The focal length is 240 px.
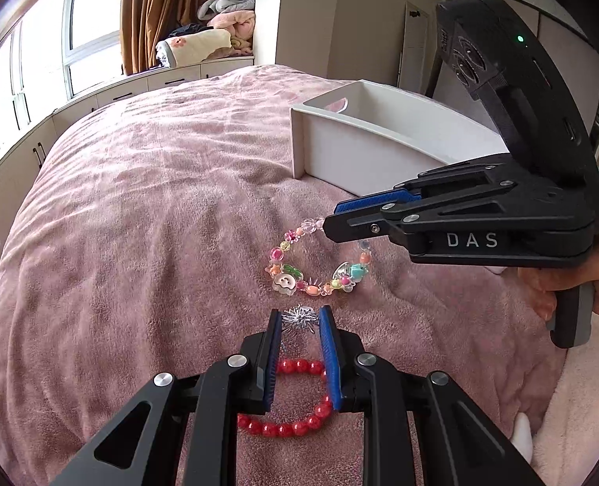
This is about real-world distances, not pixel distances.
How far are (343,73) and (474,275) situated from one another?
1.823 meters

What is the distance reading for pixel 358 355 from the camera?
79mm

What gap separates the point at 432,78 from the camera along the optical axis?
1.792 meters

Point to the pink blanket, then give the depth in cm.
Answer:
(137,220), 21.0 cm

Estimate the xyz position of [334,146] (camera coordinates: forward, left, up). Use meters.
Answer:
(0.249, -0.039, 0.107)

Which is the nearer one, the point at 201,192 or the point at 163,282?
the point at 163,282

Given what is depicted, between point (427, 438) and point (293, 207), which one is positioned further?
point (293, 207)

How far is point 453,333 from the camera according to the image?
0.172 meters

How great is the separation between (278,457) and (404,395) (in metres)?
0.103

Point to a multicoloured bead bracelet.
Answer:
[294, 282]

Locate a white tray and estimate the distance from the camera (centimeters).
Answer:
(373,157), 22.8 centimeters

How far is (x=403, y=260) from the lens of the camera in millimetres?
222

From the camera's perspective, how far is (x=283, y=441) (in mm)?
113

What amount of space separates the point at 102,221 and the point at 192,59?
59.84 inches

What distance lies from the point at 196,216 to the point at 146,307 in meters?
0.104

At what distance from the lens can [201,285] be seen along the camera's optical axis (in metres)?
0.177

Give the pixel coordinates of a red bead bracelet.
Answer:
[286,428]

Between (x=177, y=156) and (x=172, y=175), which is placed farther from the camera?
(x=177, y=156)

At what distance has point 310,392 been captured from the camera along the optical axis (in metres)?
0.138

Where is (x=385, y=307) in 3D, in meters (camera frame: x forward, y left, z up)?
(0.187, -0.071, -0.053)

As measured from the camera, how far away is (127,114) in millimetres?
416
